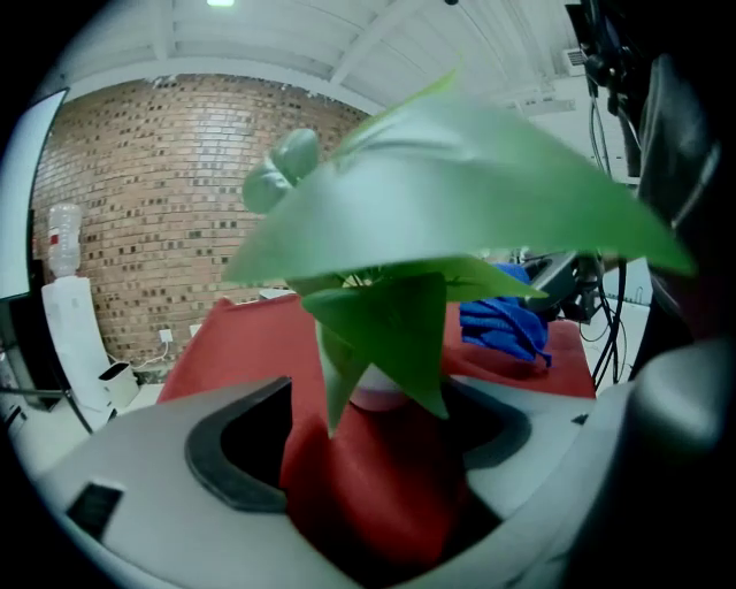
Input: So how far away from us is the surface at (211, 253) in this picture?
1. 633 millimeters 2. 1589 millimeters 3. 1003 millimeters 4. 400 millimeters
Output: 3
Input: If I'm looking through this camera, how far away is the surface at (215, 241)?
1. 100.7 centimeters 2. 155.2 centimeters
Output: 1
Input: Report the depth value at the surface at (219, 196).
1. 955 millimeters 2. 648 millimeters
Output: 1
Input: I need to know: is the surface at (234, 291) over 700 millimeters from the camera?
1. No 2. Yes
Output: 2
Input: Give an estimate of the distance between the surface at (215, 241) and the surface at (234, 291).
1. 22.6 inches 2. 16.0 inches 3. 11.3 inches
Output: 2
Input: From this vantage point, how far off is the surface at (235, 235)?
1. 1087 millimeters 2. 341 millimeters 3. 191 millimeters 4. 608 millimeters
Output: 1
